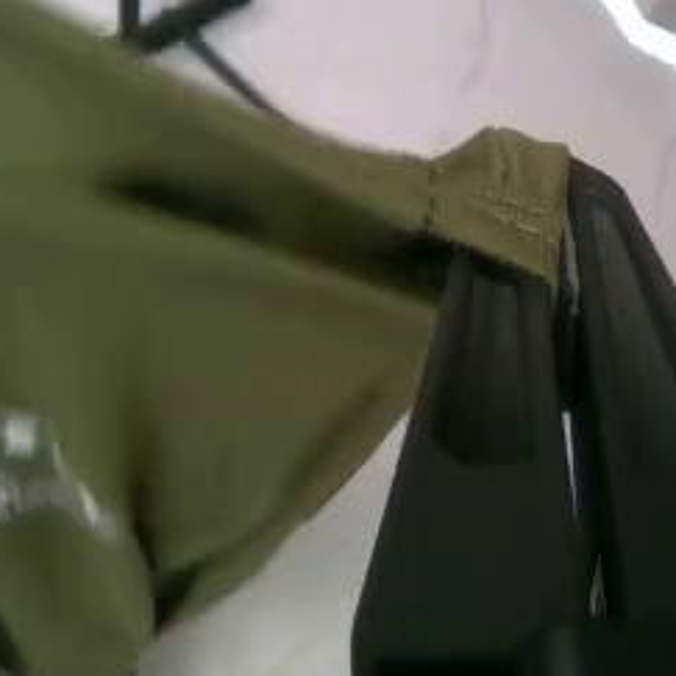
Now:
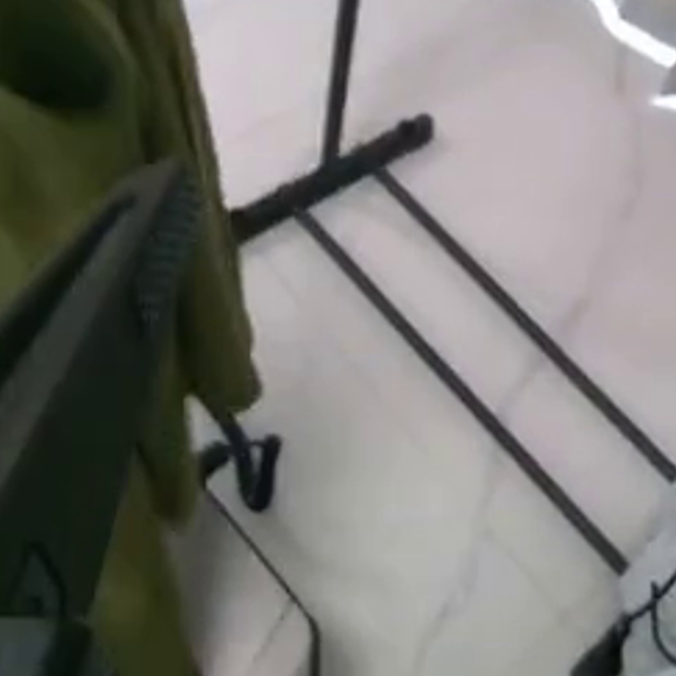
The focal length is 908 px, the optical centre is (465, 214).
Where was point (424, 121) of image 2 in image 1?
out of view
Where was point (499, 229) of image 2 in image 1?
[334, 102]
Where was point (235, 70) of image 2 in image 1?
out of view
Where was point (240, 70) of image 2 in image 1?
out of view
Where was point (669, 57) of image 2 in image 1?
out of view
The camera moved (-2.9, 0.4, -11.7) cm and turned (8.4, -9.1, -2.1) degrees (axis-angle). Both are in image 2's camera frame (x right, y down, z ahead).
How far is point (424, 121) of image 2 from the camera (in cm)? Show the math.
Same point in image 1: out of view, so can't triangulate
Estimated depth ≈ 140.9 cm
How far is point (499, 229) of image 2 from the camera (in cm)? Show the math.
Same point in image 1: (334, 102)
Lens distortion: small
Without the rotation = (334, 102) rotated by (-8.4, 9.1, 2.1) degrees = (481, 234)
Parallax in x = 481 - 499 = -18 px
Pixels from centre = 481 - 465 = 16 px
Depth = (focal length × move right - pixels from centre × move ahead) / parallax = (908 × (-2.9) - 16 × (-11.7)) / (-18) = (-2633.2 - (-187.2)) / (-18) = -2446 / (-18) = 135.9 cm
